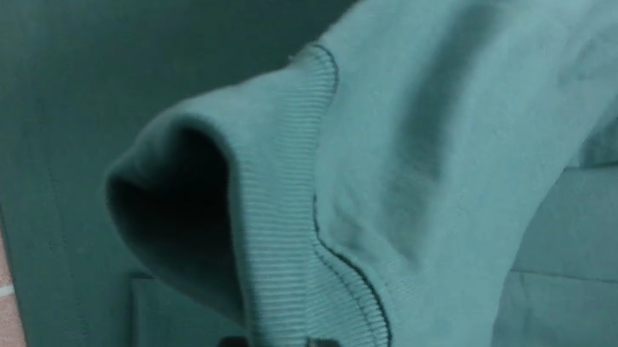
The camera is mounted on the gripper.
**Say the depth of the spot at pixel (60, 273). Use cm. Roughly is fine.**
29 centimeters from the camera.

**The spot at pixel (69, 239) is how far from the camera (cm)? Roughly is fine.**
The spot at pixel (69, 239) sits about 30 centimeters away.

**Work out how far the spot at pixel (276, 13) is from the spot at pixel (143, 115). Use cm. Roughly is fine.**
I get 7 centimeters.

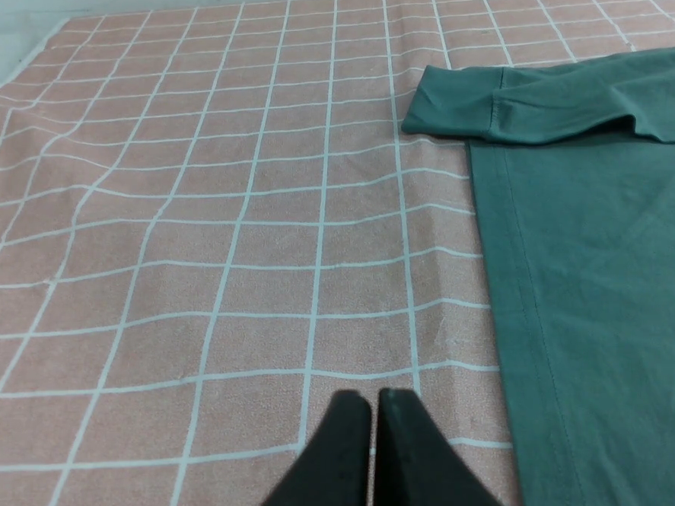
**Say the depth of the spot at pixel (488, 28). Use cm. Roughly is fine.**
59 centimeters from the camera.

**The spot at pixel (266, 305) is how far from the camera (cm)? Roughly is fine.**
The spot at pixel (266, 305) sits about 33 centimeters away.

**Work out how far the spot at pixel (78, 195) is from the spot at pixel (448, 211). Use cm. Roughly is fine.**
I get 22 centimeters.

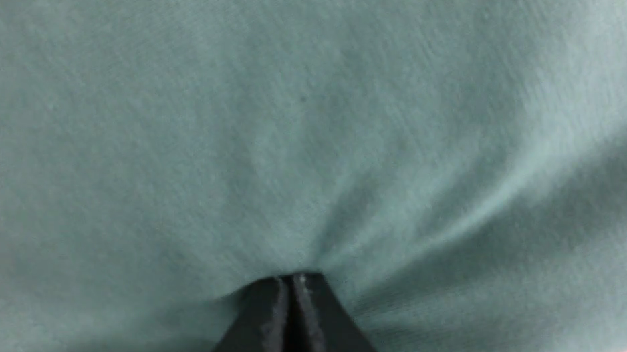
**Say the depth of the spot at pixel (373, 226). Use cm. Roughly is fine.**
11 centimeters from the camera.

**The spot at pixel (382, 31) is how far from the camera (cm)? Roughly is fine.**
The spot at pixel (382, 31) sits about 10 centimeters away.

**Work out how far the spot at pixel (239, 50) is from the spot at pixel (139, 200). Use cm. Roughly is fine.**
I get 3 centimeters.

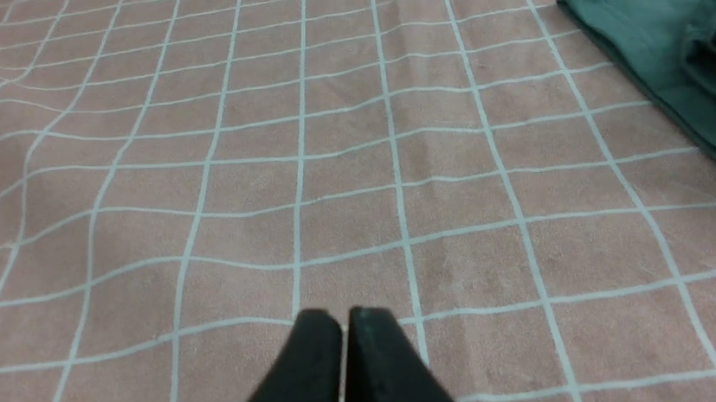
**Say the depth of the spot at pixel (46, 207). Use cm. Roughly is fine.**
37 centimeters from the camera.

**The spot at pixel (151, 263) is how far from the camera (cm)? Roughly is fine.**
The spot at pixel (151, 263) sits about 33 centimeters away.

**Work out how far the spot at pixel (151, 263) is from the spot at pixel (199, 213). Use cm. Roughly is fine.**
I get 4 centimeters.

